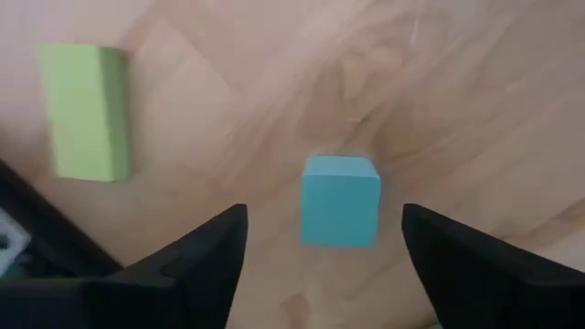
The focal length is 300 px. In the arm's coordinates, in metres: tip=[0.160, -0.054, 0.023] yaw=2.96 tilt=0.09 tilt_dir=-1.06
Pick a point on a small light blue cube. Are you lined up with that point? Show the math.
Small light blue cube: pixel (340, 200)
Going straight down, the gripper lands at: (321, 212)
Offset right in the picture ~ 0.006 m
Offset up in the picture ~ 0.005 m
Picture right, in the arm's axes = (cos(yaw), sin(yaw)) = (cos(2.96), sin(2.96)) = (-0.984, 0.181)
Picture up, in the arm's axes = (-sin(yaw), cos(yaw)) = (-0.181, -0.984)
Move = offset right * picture right + offset up * picture up = 0.006 * (-0.984, 0.181) + 0.005 * (-0.181, -0.984) = (-0.007, -0.004) m
New position = tip + move = (0.160, -0.054) + (-0.007, -0.004) = (0.153, -0.058) m
Distance to move = sqrt((-0.007)**2 + (-0.004)**2) = 0.008 m
Lined up (within 0.02 m)? 0.008 < 0.02, so yes
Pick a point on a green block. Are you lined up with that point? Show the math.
Green block: pixel (84, 111)
Going straight down, the gripper lands at: (321, 212)
Offset right in the picture ~ -0.106 m
Offset up in the picture ~ 0.036 m
Picture right, in the arm's axes = (cos(yaw), sin(yaw)) = (cos(2.96), sin(2.96)) = (-0.984, 0.181)
Picture up, in the arm's axes = (-sin(yaw), cos(yaw)) = (-0.181, -0.984)
Move = offset right * picture right + offset up * picture up = -0.106 * (-0.984, 0.181) + 0.036 * (-0.181, -0.984) = (0.098, -0.055) m
New position = tip + move = (0.160, -0.054) + (0.098, -0.055) = (0.258, -0.109) m
Distance to move = sqrt(0.098**2 + (-0.055)**2) = 0.112 m
Lined up (within 0.02 m)? 0.112 >= 0.02, so no
